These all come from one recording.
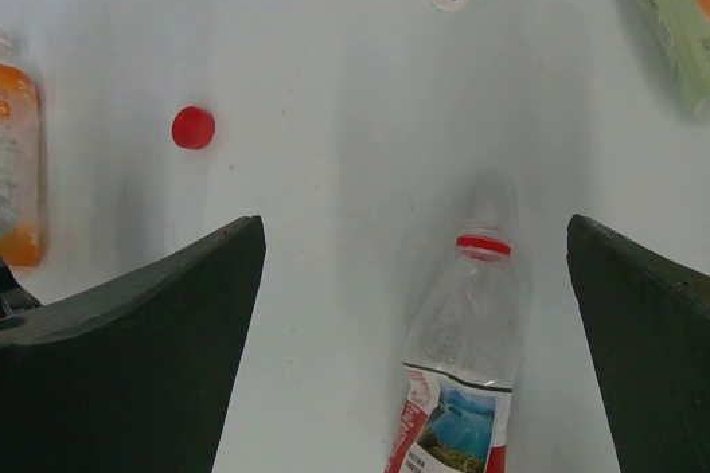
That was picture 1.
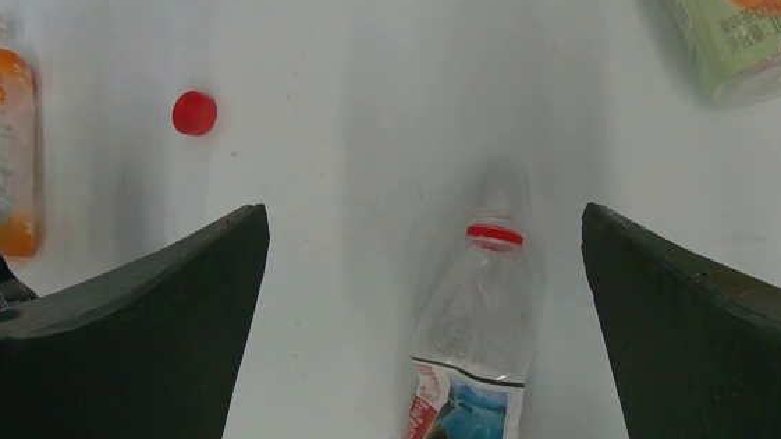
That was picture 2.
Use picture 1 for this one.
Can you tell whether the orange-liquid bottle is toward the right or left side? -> left
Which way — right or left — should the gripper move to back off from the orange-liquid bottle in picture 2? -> right
